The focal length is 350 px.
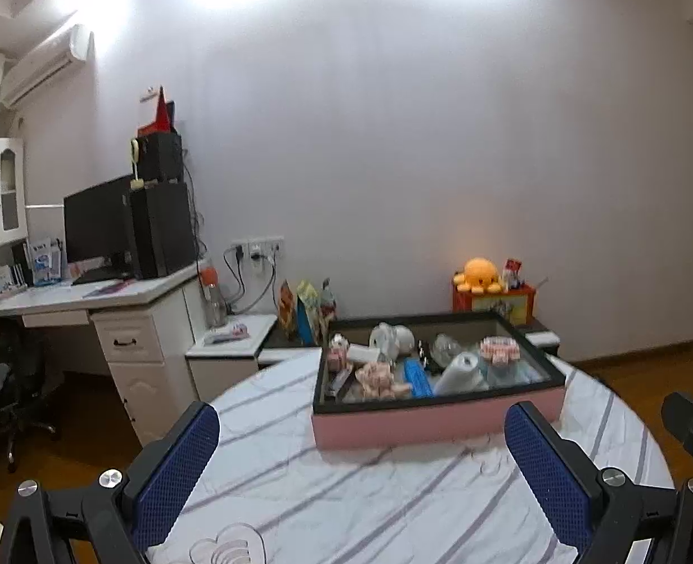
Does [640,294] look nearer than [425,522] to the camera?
No

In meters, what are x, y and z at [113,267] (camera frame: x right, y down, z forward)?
(-1.119, -0.086, 1.396)

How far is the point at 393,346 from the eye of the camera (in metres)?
0.487

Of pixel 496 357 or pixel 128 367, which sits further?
pixel 128 367

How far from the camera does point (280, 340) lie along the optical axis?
4.512ft

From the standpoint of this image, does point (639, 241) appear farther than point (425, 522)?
Yes

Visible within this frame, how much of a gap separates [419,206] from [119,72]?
5.710 ft

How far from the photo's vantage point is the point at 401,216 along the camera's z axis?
1452 millimetres

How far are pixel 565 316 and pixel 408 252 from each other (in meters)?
0.901

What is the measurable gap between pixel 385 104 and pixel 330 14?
53.1cm

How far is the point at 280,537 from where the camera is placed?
22.0 cm

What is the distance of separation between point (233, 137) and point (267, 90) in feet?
0.840

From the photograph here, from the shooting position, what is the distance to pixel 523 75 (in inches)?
49.36

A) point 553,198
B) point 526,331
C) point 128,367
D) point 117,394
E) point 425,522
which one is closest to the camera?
point 425,522

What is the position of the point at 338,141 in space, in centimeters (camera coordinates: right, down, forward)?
(-3.6, -59.7, 138.5)

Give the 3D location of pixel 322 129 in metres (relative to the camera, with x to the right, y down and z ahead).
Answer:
(-0.106, -0.650, 1.375)

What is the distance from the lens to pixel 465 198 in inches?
55.82

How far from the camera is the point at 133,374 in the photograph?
109.3cm

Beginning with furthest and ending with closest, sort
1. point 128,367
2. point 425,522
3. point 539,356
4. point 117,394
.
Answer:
point 117,394 → point 128,367 → point 539,356 → point 425,522

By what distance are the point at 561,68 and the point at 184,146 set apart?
6.088 ft

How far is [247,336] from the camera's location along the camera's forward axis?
4.323 ft

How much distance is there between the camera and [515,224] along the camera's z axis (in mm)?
1430

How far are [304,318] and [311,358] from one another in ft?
2.546
